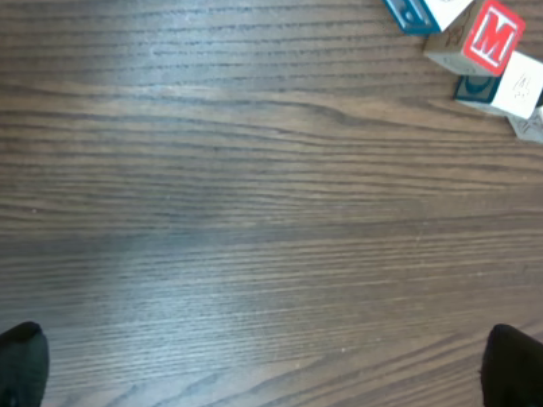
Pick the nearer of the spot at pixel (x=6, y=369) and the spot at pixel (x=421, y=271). The spot at pixel (x=6, y=369).
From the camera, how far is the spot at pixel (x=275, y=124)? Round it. 23 cm.
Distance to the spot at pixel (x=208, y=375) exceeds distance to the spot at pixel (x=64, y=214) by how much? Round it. 6 cm.
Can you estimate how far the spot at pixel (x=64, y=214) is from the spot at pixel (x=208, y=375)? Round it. 13 cm.
